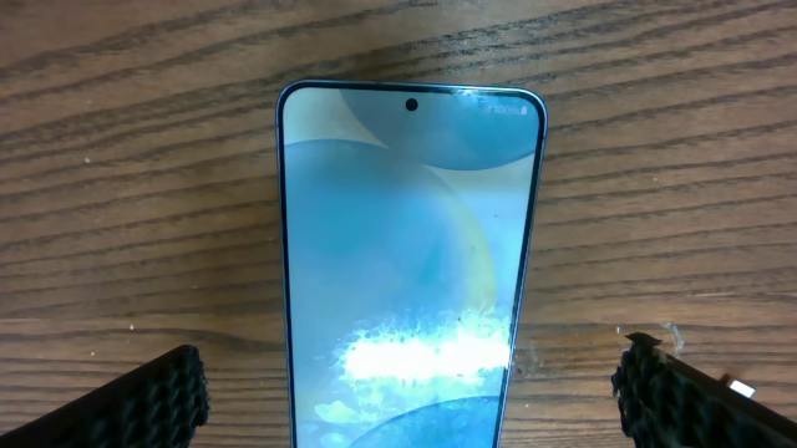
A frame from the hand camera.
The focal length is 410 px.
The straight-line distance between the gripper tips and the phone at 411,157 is six centimetres.
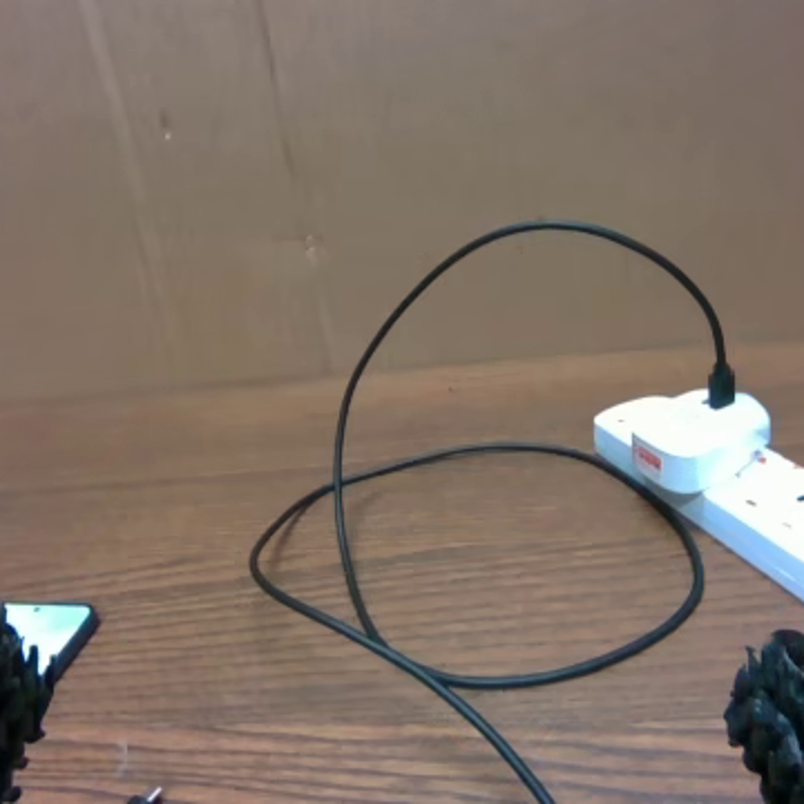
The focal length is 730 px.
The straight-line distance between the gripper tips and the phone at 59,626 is thirty-five centimetres.
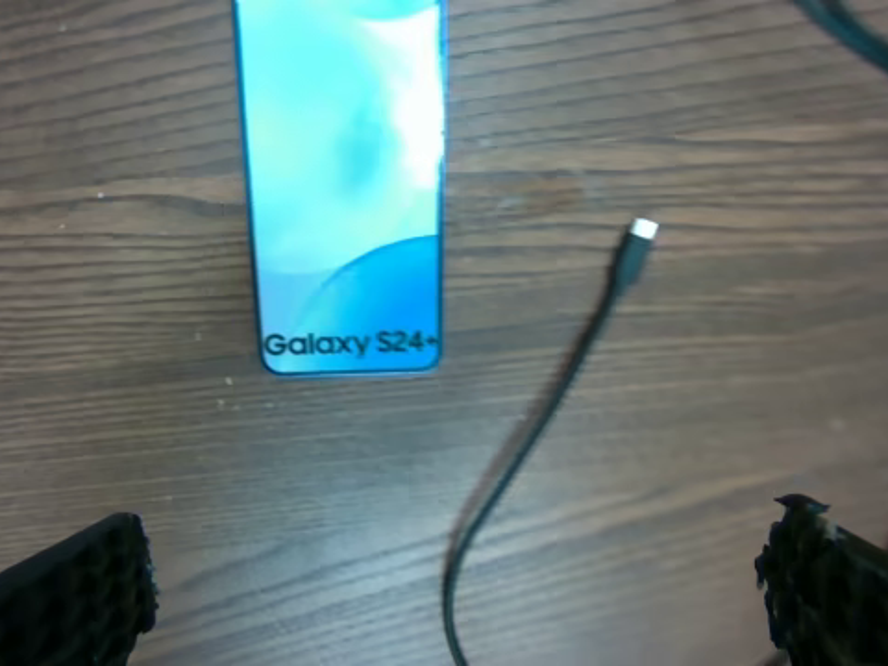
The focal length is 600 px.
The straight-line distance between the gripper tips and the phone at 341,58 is nineteen centimetres.
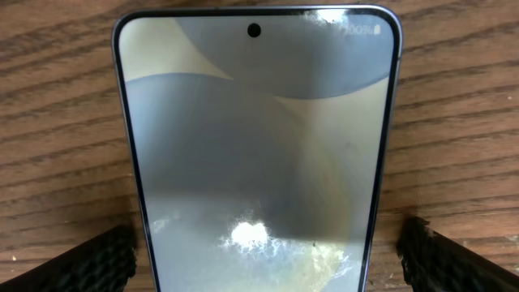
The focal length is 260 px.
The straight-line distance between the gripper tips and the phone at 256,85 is six centimetres.
